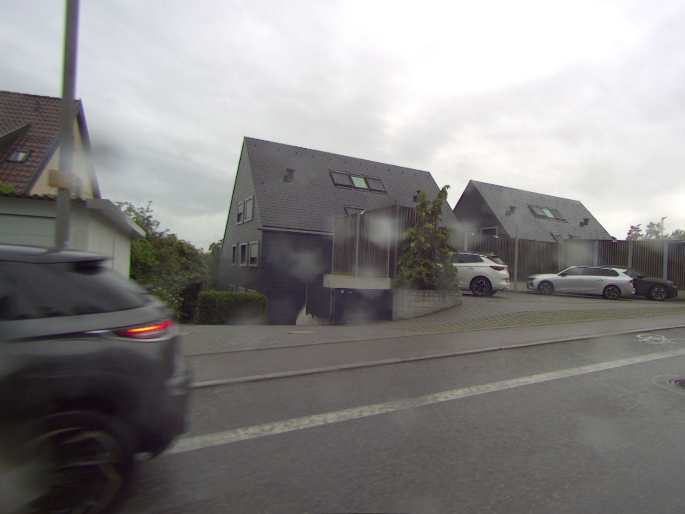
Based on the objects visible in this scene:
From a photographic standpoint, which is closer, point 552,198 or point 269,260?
point 269,260

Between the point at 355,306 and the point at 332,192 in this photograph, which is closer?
the point at 355,306

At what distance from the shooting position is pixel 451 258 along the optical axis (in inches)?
501

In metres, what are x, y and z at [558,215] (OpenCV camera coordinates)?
(21.06, -3.87, 39.98)

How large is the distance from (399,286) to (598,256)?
1614 cm

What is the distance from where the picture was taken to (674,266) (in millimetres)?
21273

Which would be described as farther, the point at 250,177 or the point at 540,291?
the point at 250,177

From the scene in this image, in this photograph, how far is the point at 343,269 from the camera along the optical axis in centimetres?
1622

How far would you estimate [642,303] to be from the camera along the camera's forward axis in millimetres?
14467

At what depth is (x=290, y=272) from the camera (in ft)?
80.8

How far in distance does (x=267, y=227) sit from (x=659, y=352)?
20001 mm

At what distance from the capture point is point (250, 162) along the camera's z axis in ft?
90.5

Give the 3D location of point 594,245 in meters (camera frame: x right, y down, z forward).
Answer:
(14.18, -0.61, 22.88)

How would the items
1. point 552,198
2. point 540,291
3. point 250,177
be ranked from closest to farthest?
point 540,291 → point 250,177 → point 552,198

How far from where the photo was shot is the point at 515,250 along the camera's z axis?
2204 centimetres

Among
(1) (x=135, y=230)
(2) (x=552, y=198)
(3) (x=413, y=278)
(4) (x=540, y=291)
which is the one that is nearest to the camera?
(3) (x=413, y=278)

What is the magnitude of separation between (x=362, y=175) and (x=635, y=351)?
1028 inches

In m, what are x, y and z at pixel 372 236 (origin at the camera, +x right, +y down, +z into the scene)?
(1.03, -0.67, 14.29)

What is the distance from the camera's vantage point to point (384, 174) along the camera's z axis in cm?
3298

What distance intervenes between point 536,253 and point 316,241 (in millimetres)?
12555

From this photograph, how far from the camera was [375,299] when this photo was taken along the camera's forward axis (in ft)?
42.3

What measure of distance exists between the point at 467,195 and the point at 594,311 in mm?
28117

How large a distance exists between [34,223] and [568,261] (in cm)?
2396
